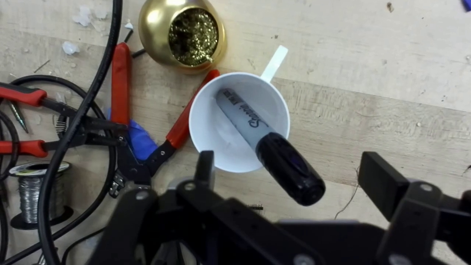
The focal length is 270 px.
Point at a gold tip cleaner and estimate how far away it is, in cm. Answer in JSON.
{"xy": [161, 40], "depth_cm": 20.8}
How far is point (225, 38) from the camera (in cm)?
25.6
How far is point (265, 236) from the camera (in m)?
0.08
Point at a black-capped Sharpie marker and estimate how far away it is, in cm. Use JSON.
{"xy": [264, 141], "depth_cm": 17.3}
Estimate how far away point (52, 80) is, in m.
0.28
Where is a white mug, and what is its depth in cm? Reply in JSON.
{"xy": [201, 126], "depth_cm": 21.9}
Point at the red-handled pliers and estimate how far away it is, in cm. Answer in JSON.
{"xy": [138, 169], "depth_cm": 28.3}
